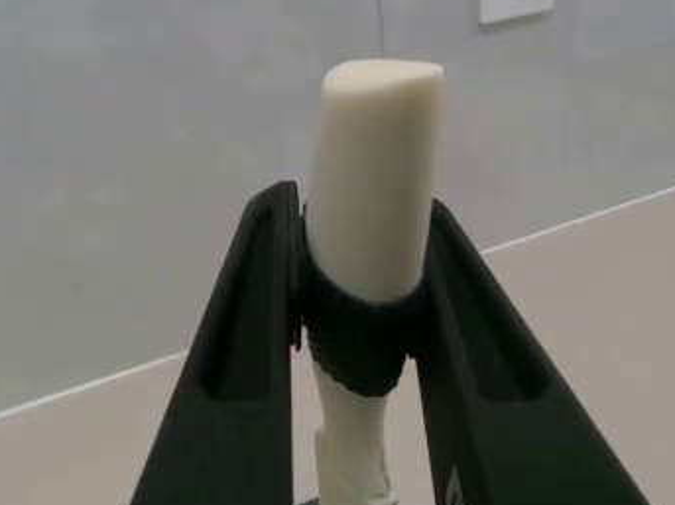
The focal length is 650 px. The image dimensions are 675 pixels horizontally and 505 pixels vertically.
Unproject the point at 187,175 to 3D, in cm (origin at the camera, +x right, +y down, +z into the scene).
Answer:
(-14.3, -7.2, 60.3)

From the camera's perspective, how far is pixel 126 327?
647 mm

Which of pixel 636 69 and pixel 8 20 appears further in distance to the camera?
pixel 636 69

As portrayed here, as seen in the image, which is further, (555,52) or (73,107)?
(555,52)

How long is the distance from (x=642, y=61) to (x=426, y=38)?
309 mm

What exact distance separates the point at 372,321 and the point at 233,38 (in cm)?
51.9

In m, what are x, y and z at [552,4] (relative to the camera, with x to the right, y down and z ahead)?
(0.227, -0.264, 0.695)

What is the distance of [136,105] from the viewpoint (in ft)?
1.819

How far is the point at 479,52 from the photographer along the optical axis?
26.92 inches

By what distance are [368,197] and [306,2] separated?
1.774ft

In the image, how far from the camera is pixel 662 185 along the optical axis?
910 mm

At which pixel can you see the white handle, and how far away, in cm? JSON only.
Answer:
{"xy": [374, 183], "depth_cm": 8.7}

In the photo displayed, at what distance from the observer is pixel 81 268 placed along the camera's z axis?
0.599 meters

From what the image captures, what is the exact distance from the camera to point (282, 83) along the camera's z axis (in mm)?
604

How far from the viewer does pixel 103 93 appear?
21.19 inches

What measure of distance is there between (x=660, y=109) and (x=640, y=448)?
0.484m

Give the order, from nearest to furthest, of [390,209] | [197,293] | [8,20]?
[390,209]
[8,20]
[197,293]

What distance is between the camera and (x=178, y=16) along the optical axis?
538mm
